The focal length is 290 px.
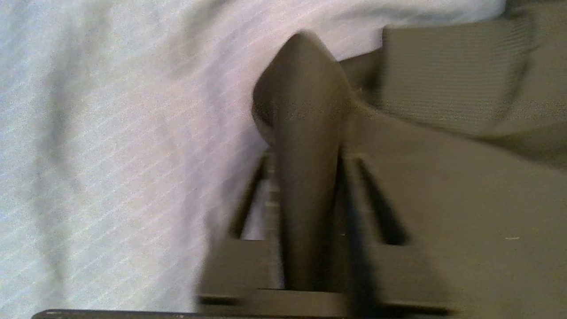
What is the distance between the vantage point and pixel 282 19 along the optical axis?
0.502 ft

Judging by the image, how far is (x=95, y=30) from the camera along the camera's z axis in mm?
128

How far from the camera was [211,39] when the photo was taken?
142mm

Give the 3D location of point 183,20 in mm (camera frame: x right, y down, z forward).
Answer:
(-48, -69, 139)

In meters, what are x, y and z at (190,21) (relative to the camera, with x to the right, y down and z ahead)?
(-0.045, -0.069, 0.140)

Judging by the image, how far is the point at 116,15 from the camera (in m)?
0.130

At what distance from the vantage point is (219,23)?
14.4cm

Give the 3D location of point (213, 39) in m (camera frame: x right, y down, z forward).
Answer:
(-0.035, -0.061, 0.143)

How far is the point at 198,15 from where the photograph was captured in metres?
0.141

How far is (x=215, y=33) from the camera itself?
0.469ft

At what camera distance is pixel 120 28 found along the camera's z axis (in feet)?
0.425

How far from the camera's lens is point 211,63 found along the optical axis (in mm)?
144
